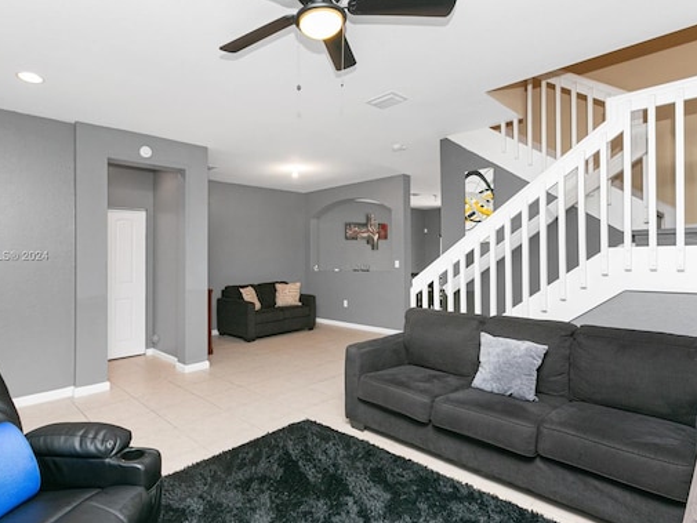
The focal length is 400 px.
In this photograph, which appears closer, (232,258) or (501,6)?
(501,6)

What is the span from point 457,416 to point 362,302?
5.01 meters

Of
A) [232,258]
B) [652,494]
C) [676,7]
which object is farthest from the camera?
[232,258]

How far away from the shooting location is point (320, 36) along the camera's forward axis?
1.86m

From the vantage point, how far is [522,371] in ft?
9.04

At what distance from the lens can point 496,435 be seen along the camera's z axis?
95.0 inches

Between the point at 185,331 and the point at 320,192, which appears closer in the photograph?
the point at 185,331

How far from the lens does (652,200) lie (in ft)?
9.21

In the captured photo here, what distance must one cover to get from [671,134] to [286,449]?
4.59 meters

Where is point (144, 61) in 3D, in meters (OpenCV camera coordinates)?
(-1.43, -1.39, 2.68)

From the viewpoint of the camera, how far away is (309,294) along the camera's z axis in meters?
8.13

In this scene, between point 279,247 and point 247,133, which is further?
point 279,247

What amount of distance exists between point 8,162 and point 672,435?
516 centimetres

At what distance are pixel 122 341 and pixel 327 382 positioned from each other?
2920 millimetres

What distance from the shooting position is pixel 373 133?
15.0 ft

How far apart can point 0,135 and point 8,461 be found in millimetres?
3283

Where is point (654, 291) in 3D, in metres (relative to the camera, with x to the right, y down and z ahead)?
(1.96, 0.19, 2.80)

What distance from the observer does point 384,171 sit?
6650 millimetres

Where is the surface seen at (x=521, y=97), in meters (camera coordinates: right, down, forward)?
(1.68, -1.62, 4.13)

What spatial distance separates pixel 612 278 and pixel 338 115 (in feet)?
8.70

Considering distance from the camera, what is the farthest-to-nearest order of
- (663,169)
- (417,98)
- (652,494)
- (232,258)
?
(232,258)
(663,169)
(417,98)
(652,494)

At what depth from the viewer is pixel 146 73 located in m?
2.86

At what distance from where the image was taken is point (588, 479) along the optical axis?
7.17ft
